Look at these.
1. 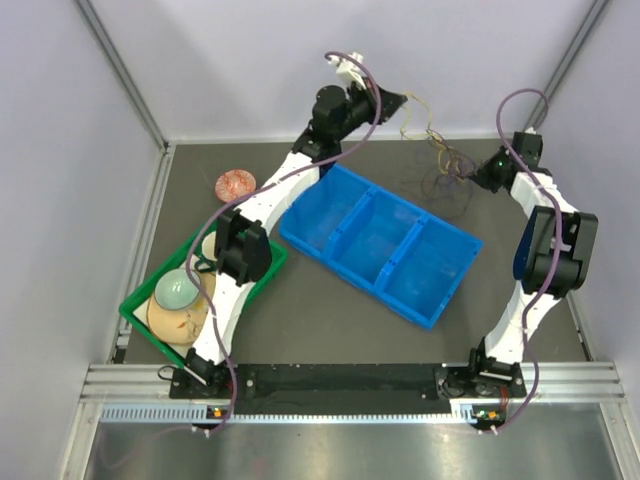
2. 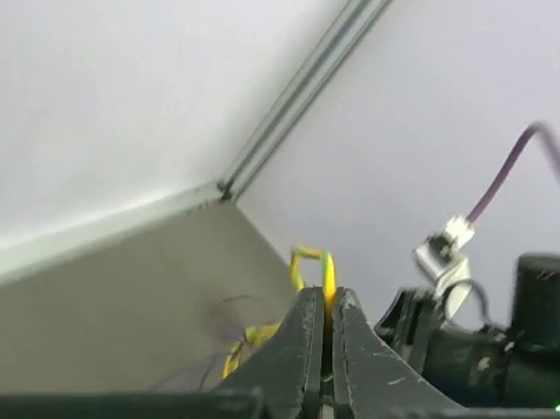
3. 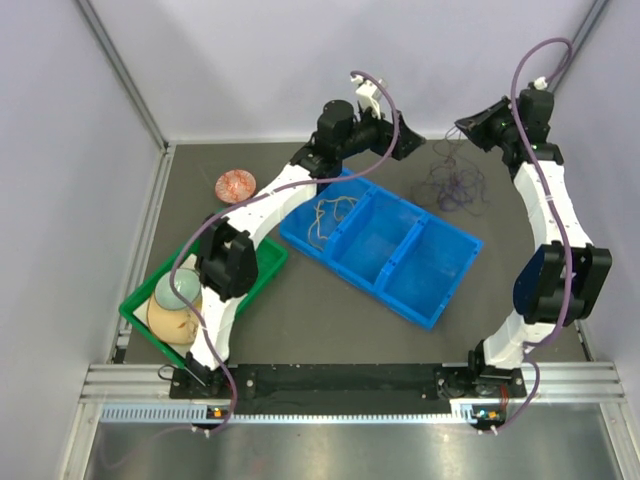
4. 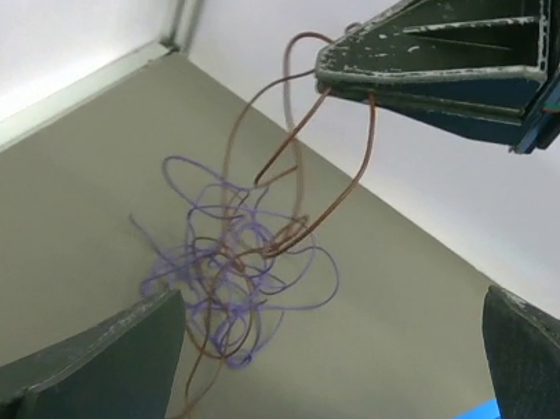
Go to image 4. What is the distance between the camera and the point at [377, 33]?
8.0 in

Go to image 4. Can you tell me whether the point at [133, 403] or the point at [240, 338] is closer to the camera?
the point at [133, 403]

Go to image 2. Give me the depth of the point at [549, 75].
20.3 in

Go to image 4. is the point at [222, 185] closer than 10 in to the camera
no

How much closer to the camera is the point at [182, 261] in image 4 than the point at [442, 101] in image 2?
4.1 in

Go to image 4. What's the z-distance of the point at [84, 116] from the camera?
21.4 in

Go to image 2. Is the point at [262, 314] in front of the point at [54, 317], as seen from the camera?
no

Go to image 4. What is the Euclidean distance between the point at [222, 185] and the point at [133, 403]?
17.4 in

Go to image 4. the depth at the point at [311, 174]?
23.9 in

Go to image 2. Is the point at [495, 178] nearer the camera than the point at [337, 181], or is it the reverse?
the point at [495, 178]

